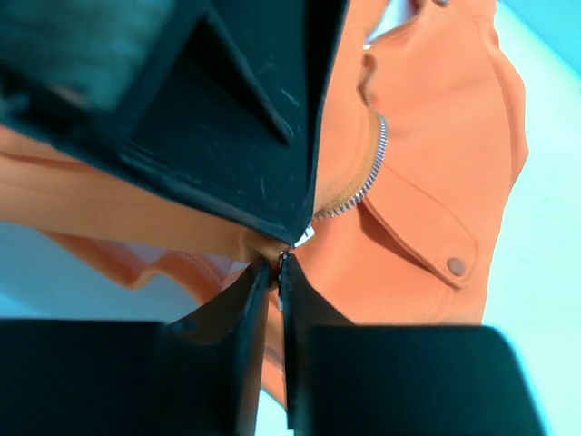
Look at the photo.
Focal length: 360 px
(1) Estimate the left/right move needed to align the gripper with the round snap at (457, 265).
Solution: right by 141 mm
(2) How far ahead, along the approach direction, is the round snap at (457, 265) from the gripper fingers?
Solution: about 74 mm
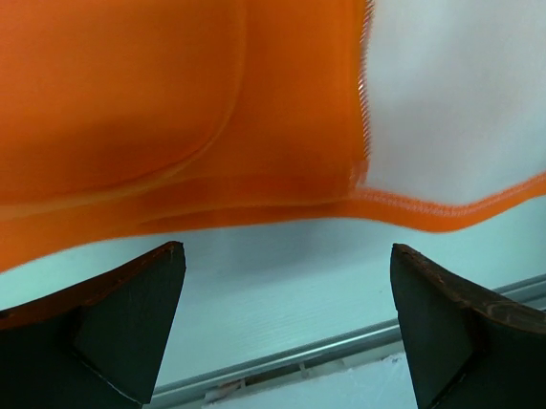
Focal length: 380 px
(3) How far ahead, along the approach direction, is the hem at (287, 211) from the gripper fingers?
Solution: about 43 mm
